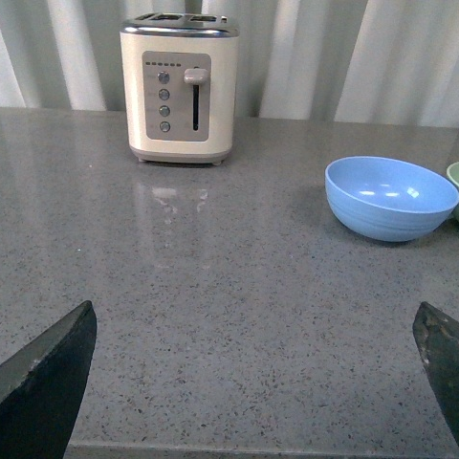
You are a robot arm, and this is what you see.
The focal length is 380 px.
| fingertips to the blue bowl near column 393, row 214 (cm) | 29.5 |
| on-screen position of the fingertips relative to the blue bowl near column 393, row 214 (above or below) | below |
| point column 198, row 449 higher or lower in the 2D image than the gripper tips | lower |
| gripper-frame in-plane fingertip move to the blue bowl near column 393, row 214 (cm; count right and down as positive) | (15.5, 8.9) |
